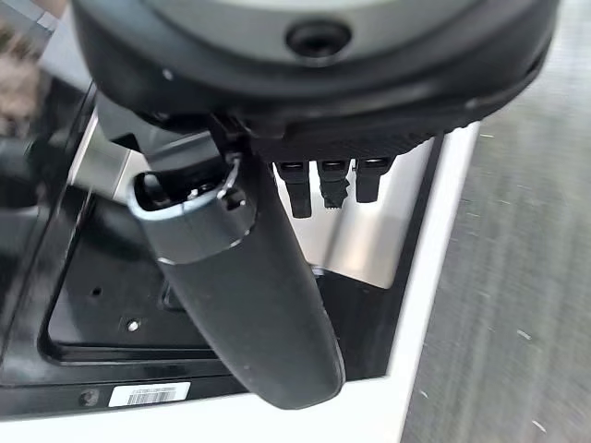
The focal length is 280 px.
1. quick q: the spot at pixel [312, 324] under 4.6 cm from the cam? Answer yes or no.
no
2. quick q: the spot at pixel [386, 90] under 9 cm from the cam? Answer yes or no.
yes
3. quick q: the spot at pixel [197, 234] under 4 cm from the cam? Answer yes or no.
no
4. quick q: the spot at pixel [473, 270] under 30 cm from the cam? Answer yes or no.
no
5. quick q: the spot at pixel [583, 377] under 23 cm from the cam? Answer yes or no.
no
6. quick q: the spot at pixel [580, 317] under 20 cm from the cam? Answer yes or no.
no
